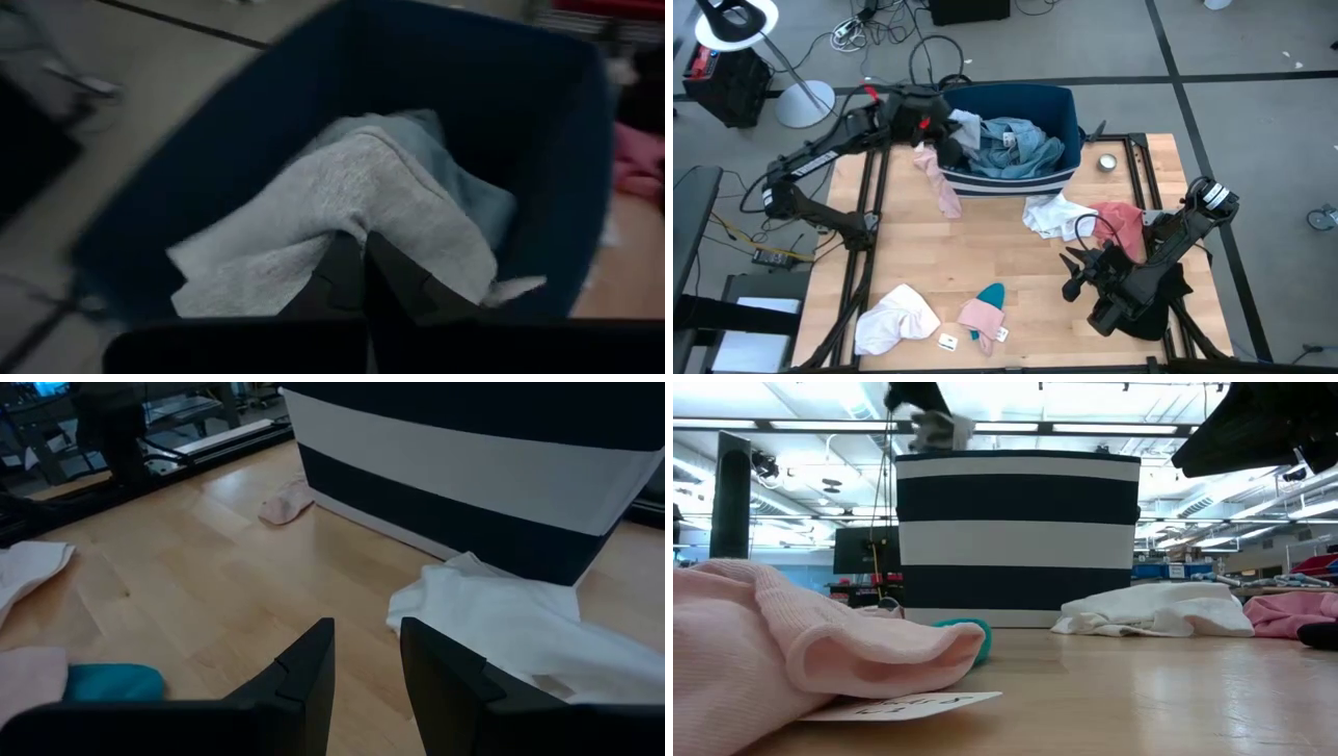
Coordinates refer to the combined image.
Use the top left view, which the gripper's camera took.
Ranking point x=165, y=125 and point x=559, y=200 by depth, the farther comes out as point x=165, y=125.
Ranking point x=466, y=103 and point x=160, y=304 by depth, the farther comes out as point x=466, y=103.
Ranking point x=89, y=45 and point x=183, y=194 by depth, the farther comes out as point x=89, y=45.
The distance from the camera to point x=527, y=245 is 11.1 inches.
